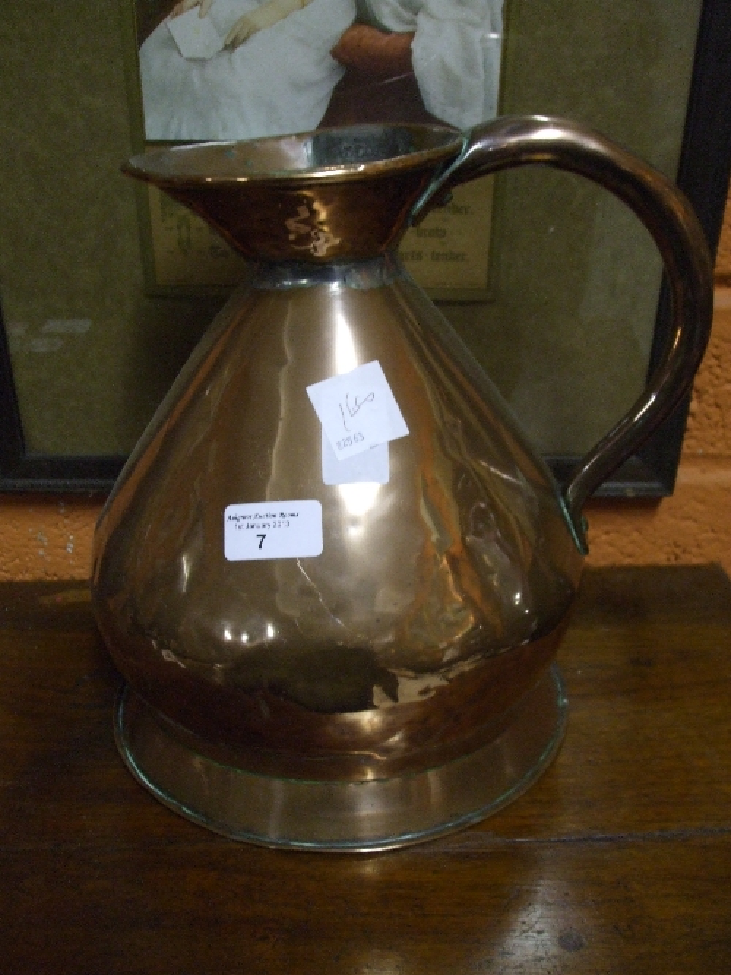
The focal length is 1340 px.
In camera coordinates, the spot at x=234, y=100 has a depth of 67.1 centimeters.
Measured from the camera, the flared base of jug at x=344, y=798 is 56.4 centimeters away.
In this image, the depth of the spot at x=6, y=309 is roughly 72.4 centimeters.
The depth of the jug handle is 56.5 centimeters.
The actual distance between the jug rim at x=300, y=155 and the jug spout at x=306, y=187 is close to 10.2 centimeters.
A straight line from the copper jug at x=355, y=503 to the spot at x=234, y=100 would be 25.3 centimeters long.
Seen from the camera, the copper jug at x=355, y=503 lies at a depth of 52.9 centimeters.
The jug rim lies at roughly 59.8 centimeters from the camera.
